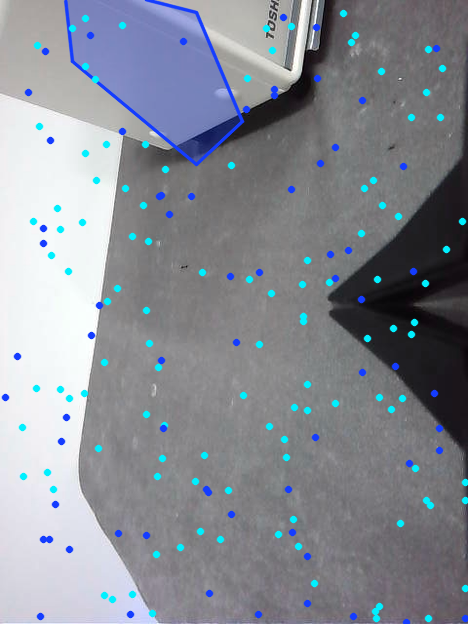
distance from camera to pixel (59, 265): 66.6cm.
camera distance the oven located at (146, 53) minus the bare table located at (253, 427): -5.7cm.
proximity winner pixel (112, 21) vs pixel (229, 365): Pixel (112, 21).
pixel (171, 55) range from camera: 28.2cm.
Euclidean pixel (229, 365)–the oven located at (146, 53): 23.8cm.
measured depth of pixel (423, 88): 24.9cm.
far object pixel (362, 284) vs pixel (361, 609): Pixel (361, 609).
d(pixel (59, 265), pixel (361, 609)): 58.3cm.
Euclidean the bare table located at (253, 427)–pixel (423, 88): 25.1cm.
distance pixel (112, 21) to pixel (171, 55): 4.0cm.
